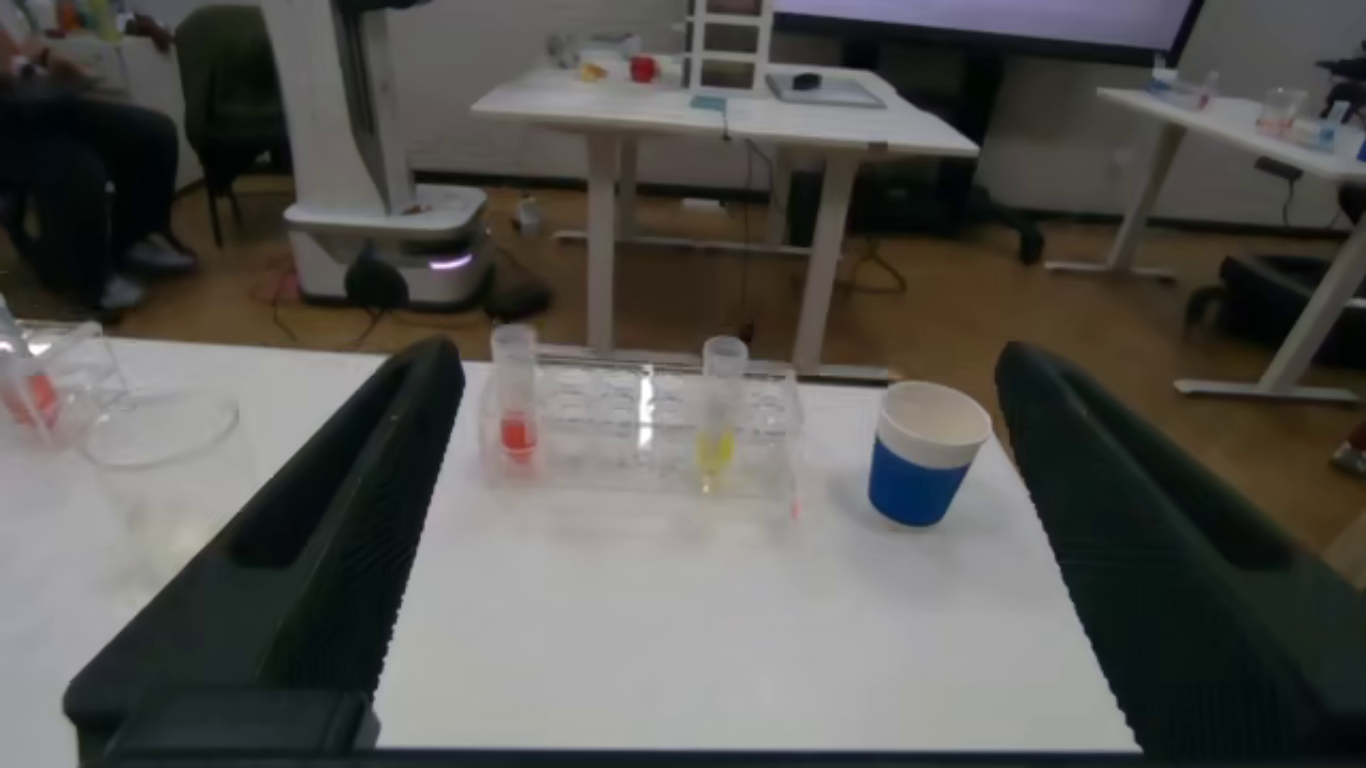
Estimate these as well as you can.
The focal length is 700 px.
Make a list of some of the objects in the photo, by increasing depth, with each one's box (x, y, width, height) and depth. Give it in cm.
- clear plastic beaker: [81, 393, 175, 202], 38.2 cm
- white desk: [0, 341, 382, 425], 42.0 cm
- white desk: [376, 386, 759, 367], 43.5 cm
- blue and white cup: [869, 382, 123, 145], 46.6 cm
- clear plastic test tube: [491, 324, 47, 139], 48.2 cm
- clear plastic beaker: [698, 337, 51, 149], 48.3 cm
- clear test tube rack: [478, 358, 325, 152], 51.8 cm
- red object: [502, 416, 34, 47], 52.2 cm
- red object: [0, 373, 60, 56], 53.3 cm
- clear test tube rack: [0, 322, 128, 128], 54.0 cm
- white desk: [472, 66, 506, 307], 162.8 cm
- clear plastic beaker: [1257, 87, 51, 52], 200.8 cm
- red object: [630, 55, 30, 28], 201.7 cm
- white desk: [1048, 90, 318, 313], 212.7 cm
- dark chair: [175, 6, 115, 239], 256.6 cm
- white desk: [49, 34, 154, 156], 272.8 cm

